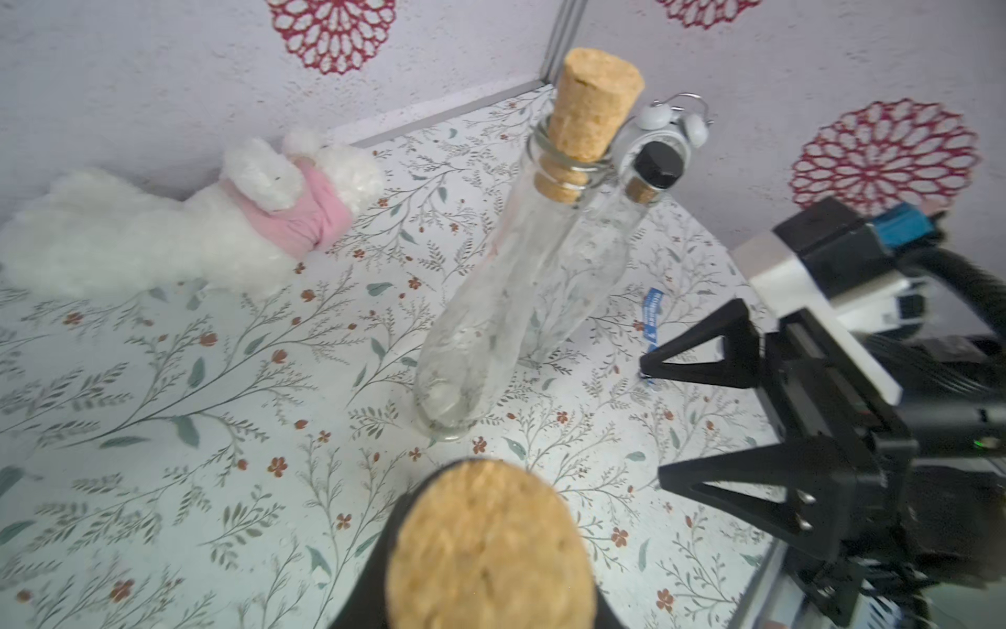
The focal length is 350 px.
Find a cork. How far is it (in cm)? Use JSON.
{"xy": [490, 564], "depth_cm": 5.9}
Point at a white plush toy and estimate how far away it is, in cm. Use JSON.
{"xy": [102, 239], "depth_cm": 27.3}
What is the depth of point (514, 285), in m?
0.159
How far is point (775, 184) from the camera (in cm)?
56.9
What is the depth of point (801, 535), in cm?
17.0
